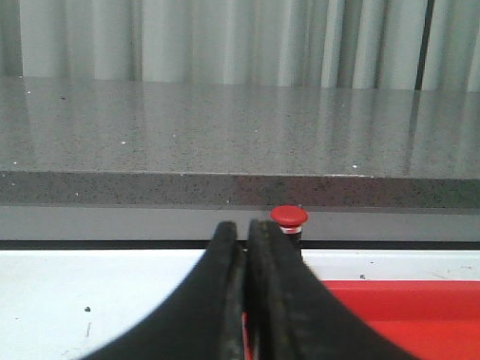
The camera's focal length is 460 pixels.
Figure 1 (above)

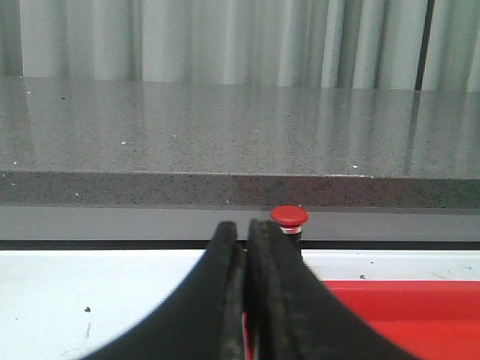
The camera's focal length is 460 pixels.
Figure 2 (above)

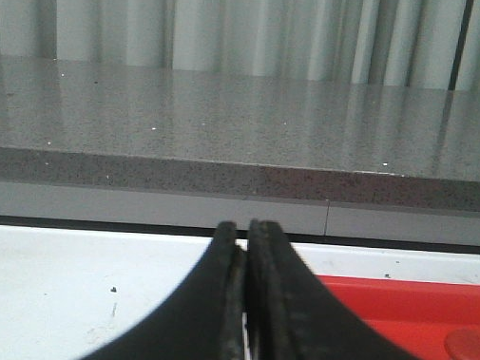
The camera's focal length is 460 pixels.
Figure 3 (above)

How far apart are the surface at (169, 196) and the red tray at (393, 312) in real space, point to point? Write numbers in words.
Eleven inches.

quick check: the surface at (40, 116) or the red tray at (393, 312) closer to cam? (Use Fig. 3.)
The red tray at (393, 312).

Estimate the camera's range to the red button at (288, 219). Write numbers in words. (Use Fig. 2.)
Nineteen inches.

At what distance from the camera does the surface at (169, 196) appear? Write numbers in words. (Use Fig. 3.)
Twenty-two inches.

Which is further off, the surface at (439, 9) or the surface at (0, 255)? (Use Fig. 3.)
The surface at (439, 9).

